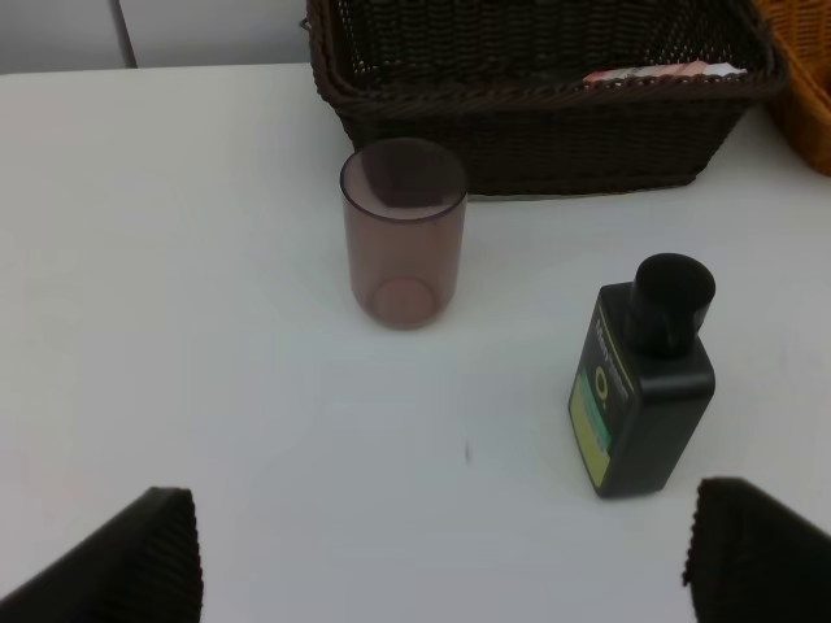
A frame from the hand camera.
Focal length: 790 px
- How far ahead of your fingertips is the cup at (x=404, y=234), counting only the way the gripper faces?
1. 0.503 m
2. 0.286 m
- 2
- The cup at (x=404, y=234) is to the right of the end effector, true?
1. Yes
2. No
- 2
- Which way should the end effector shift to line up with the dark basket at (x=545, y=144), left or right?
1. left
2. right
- 2
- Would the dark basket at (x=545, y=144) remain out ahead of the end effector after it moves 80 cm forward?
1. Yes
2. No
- 2
